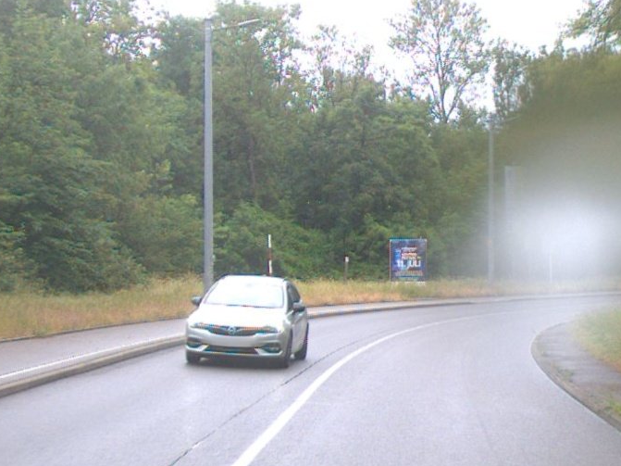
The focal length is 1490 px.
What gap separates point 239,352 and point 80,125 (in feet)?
64.5

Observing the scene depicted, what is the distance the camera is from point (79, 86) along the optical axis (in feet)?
171

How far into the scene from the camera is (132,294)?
140ft

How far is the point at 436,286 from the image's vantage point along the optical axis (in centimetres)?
7635

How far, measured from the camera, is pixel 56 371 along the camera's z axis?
831 inches

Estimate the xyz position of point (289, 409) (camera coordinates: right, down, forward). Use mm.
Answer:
(-243, 1998, 17806)

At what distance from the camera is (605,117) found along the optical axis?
1051 inches

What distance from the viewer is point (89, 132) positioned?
51340 mm

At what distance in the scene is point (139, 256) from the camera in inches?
2031

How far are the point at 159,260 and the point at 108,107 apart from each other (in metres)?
5.29

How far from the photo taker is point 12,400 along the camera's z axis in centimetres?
1780

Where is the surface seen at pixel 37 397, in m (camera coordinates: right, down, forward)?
(-3.26, 1.90, 18.29)

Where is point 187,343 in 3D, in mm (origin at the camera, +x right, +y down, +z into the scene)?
(-2521, 2171, 31142)

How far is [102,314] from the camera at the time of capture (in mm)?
37582
